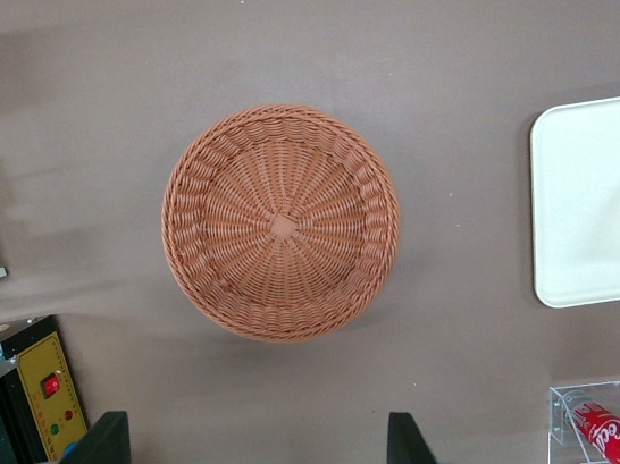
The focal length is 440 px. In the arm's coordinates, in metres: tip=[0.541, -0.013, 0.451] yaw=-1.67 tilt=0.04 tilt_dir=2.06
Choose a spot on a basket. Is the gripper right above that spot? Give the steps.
Basket: pixel (281, 222)
Where the gripper would land: (295, 255)
Offset right in the image ≈ -0.018 m
Offset up in the image ≈ 0.044 m
Image right, in the arm's axes = (cos(yaw), sin(yaw)) = (cos(-1.67), sin(-1.67)) = (-0.099, -0.995)
Image up, in the arm's axes = (-sin(yaw), cos(yaw)) = (0.995, -0.099)
Move = offset right · image right + offset up · image up = -0.018 · (-0.099, -0.995) + 0.044 · (0.995, -0.099) = (0.046, 0.014) m
New position = tip + move = (0.541, -0.013) + (0.046, 0.014) = (0.587, 0.001) m
Distance to move = √(0.046² + 0.014²) = 0.048 m
Lined up (within 0.02 m)? 0.048 ≥ 0.02, so no
